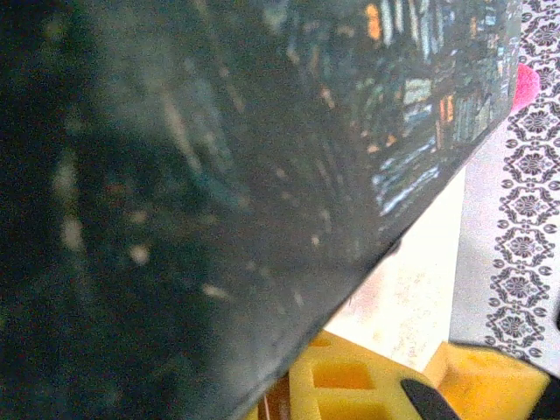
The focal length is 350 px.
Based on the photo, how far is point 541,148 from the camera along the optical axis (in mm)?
479

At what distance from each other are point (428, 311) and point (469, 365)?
0.295 m

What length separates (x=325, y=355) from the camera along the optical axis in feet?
0.236

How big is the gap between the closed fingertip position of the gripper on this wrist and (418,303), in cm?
30.7

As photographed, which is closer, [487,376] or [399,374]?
[399,374]

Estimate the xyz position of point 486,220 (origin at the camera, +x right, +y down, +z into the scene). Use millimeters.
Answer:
(325, 12, 521)

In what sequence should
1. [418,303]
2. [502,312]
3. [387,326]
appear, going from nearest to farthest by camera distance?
[387,326]
[418,303]
[502,312]

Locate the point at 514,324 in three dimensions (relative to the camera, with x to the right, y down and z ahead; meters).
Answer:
(0.352, 0.163, 0.500)

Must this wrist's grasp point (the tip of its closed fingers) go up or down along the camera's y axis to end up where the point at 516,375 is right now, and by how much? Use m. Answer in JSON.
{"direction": "down", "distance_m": 0.028}

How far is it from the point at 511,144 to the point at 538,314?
246 mm

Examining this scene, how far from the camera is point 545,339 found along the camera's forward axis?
477mm

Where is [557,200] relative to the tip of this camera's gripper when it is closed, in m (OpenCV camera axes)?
(0.390, -0.051, 0.375)

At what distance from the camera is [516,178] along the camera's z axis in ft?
1.632

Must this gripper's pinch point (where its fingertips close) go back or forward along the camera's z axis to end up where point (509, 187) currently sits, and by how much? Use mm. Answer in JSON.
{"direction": "forward", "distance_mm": 409}

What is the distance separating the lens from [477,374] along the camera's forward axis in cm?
11.7

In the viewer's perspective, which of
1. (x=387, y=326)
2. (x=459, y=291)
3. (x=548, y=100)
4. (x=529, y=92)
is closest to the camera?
(x=529, y=92)

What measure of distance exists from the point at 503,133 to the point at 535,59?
10.6 centimetres

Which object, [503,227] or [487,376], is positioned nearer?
[487,376]

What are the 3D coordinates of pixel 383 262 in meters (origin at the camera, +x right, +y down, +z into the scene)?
(0.086, 0.039, 0.271)

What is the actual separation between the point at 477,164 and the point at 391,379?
56.1 cm

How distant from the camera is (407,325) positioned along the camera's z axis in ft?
1.094

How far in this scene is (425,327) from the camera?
0.387 metres

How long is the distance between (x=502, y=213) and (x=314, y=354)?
1.804 feet

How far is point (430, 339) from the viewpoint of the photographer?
0.409 metres

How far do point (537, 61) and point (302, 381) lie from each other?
1.998ft

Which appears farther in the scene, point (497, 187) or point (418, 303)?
point (497, 187)

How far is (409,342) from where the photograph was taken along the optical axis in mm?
344
